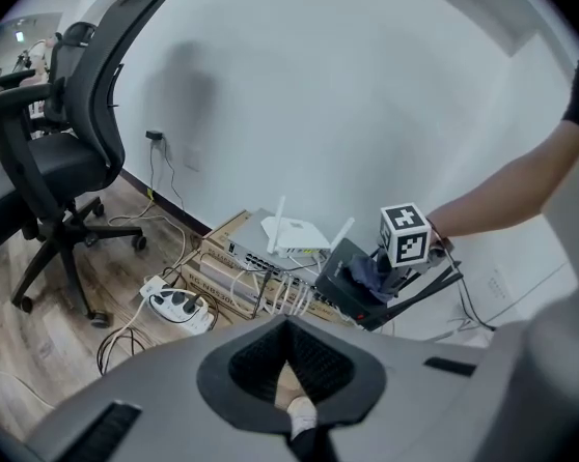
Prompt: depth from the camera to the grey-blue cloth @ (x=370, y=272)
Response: roughly 329mm

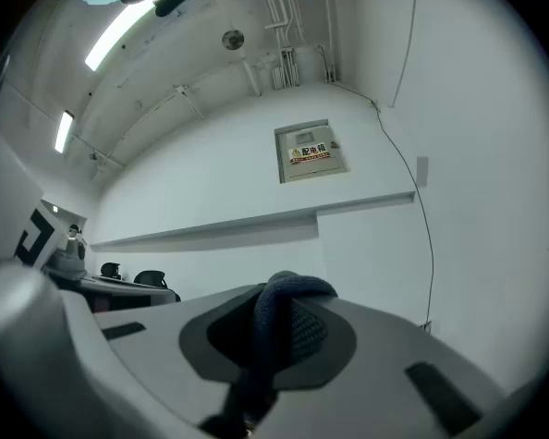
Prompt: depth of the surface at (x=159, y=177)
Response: roughly 1259mm

